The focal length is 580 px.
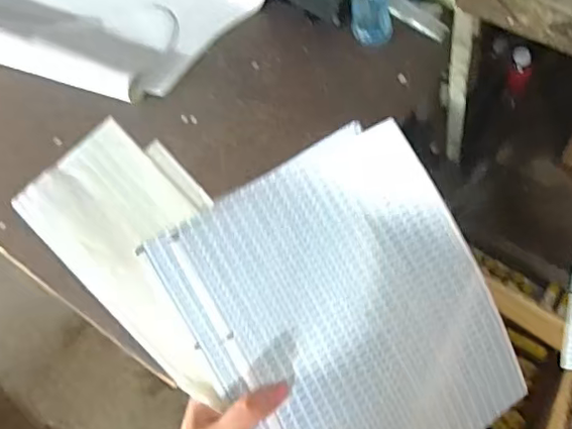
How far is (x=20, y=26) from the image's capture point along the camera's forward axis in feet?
3.682

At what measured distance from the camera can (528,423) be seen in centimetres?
105.3

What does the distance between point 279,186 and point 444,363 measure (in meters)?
0.151

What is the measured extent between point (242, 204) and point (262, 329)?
0.078 m

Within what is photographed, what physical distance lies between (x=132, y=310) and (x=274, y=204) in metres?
0.106

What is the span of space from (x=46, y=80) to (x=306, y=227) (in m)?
0.847

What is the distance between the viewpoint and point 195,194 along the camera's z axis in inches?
14.67

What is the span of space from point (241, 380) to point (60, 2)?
38.09 inches

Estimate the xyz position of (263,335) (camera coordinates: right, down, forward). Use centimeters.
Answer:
(-1.1, 7.4, 36.1)

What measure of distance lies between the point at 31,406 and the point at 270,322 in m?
1.330

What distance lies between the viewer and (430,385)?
34.7 cm

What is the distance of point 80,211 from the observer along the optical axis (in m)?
0.378

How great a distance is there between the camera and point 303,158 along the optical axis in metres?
0.368

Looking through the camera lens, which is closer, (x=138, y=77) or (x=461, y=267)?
(x=461, y=267)

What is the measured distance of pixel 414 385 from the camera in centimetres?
34.5

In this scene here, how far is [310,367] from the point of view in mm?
352

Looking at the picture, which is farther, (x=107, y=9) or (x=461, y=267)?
(x=107, y=9)

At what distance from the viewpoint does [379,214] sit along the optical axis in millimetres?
359

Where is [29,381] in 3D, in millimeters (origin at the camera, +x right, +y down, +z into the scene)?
(-588, 397, 1515)

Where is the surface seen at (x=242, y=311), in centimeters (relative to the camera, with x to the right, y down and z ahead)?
(-2.3, 5.9, 36.3)
